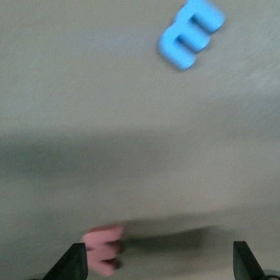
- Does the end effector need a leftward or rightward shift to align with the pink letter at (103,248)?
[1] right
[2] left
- [2]
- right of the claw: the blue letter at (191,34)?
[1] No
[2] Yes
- [2]
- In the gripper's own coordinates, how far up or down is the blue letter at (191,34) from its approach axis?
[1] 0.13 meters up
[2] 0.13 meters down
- [1]
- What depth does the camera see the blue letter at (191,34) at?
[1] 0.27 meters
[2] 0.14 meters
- [2]
